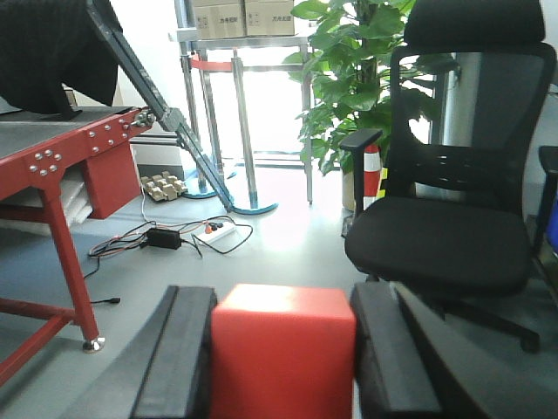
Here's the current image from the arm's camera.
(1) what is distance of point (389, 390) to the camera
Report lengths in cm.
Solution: Roughly 7.2 cm from the viewpoint.
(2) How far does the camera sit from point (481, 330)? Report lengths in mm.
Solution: Close to 1519 mm.
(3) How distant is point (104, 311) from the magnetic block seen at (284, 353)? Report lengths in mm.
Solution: Just about 1868 mm.
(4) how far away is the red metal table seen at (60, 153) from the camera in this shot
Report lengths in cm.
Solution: Somewhere near 137.5 cm.
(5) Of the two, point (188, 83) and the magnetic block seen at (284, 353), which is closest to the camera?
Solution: The magnetic block seen at (284, 353) sits closer.
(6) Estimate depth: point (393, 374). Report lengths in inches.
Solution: 3.0 in.
